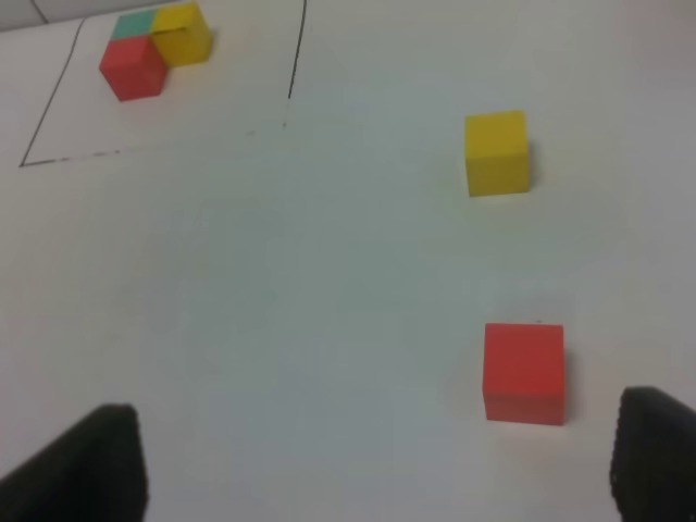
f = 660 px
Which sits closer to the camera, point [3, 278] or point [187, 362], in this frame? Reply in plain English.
Point [187, 362] is in front.
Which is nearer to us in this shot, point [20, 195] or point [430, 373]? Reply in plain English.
Point [430, 373], I think.
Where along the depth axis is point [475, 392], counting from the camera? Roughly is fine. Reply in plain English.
About 35 cm.
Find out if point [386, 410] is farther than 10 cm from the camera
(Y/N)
Y
